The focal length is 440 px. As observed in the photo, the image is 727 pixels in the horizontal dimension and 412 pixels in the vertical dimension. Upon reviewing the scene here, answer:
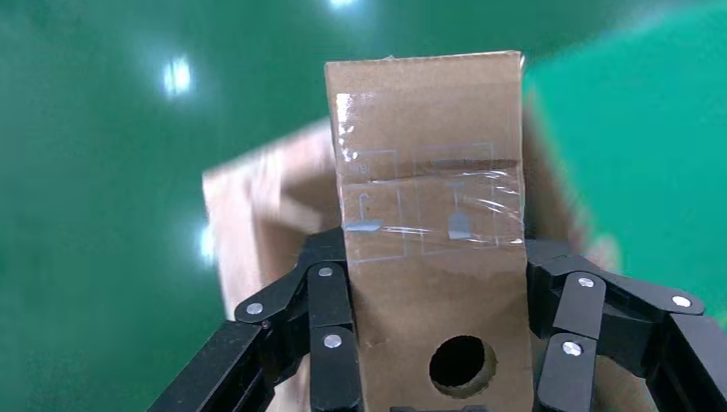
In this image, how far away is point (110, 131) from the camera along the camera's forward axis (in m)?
0.73

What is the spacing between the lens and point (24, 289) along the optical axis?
734 millimetres

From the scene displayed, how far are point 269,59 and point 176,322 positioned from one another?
423mm

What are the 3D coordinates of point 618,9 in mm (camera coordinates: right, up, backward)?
(341, 263, -563)

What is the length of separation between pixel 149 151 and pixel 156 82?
0.372 ft

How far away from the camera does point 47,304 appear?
0.72 metres

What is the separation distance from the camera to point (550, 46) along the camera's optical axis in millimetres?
577

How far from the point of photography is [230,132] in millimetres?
674

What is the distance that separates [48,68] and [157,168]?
0.29 m

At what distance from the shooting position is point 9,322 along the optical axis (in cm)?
73.5

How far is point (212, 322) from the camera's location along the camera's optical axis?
0.65 meters

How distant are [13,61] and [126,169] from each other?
316mm

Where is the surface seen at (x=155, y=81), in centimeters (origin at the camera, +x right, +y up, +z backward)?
(-33.4, 20.0, -71.6)

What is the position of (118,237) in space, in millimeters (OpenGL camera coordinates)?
(-387, -50, -703)

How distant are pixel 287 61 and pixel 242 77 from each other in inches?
2.98

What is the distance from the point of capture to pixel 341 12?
654mm

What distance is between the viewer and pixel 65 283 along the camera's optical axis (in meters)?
0.72

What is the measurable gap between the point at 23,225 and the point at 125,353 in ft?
0.94
